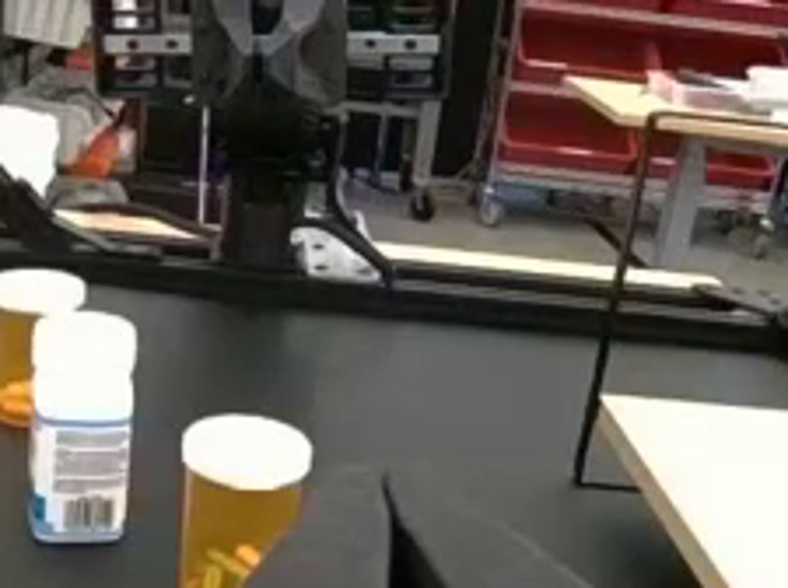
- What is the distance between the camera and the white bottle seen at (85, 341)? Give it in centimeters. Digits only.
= 43.5
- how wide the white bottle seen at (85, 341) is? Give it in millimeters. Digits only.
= 37
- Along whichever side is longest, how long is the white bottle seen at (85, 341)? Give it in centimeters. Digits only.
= 8.9
